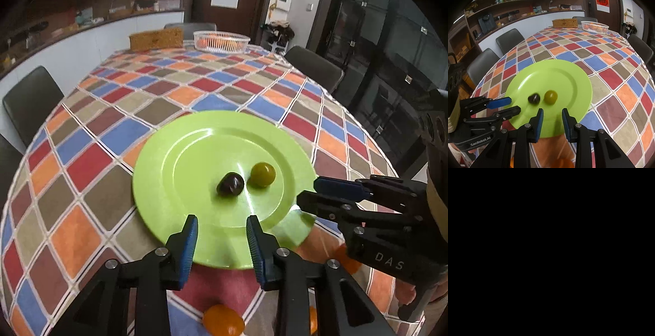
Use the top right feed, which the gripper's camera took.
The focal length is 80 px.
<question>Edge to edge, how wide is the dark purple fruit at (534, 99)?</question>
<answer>Roughly 2.7 cm</answer>
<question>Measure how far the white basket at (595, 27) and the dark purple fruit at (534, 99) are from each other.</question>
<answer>Roughly 71.6 cm</answer>
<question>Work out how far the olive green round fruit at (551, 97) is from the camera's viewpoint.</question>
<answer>Roughly 15.7 cm</answer>
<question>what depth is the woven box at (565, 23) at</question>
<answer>Roughly 57.9 cm</answer>
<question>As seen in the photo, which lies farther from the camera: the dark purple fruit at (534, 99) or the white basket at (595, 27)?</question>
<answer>The white basket</answer>
